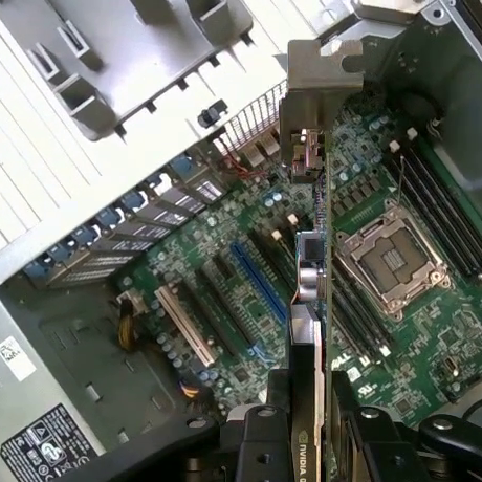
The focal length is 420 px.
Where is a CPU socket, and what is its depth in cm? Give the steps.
Location: (391, 257)
Edges: (367, 224), (415, 297)
Span in the image = √((415 − 367)² + (297 − 224)²) = 87 px
True span ≈ 8.2 cm
Depth = focal length × true span ÷ span in the image = 420 × 8.2 ÷ 87 = 39.6 cm
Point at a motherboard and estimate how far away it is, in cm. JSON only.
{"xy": [433, 309], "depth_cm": 39.3}
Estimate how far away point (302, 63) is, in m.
0.12
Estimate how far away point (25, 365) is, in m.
0.25
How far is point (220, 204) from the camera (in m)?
0.40
